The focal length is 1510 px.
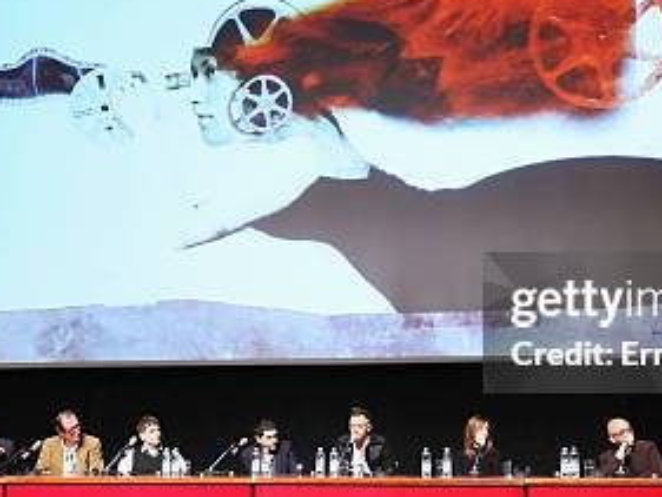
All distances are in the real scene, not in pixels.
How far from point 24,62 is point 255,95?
4.43ft

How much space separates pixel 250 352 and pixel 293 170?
3.17 feet

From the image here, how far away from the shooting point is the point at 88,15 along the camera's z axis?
26.6ft

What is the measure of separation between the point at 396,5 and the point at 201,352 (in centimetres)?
207

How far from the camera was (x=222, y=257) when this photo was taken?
7.90 metres

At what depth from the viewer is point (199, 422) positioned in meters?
8.45

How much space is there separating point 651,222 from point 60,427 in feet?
10.5

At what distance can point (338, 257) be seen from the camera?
777cm

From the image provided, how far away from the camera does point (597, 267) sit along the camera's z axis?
739 cm

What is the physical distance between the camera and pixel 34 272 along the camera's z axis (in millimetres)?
8154

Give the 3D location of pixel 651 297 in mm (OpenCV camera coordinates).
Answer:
(1550, 239, 7285)

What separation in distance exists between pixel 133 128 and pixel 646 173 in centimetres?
271

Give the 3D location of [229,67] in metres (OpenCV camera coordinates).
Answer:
(-0.54, -0.96, 7.92)

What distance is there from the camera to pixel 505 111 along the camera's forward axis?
7.53 m

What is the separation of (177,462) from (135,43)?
227 centimetres

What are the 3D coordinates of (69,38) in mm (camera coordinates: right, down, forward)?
(-1419, -1137, 8134)

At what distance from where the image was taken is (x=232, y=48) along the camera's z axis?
7.91m

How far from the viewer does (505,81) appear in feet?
24.7
